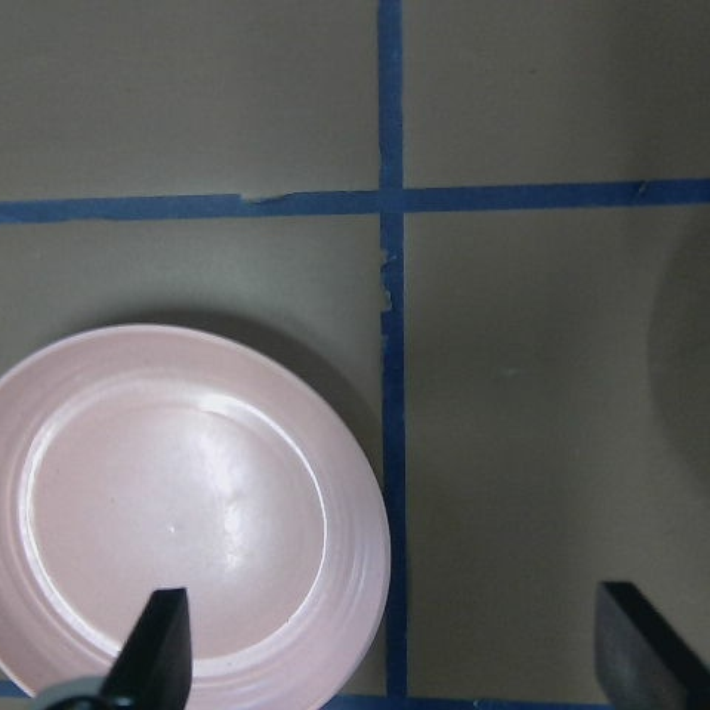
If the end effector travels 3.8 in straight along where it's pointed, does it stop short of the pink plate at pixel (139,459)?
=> Yep
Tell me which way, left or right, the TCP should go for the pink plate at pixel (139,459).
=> Going by the photo, left.
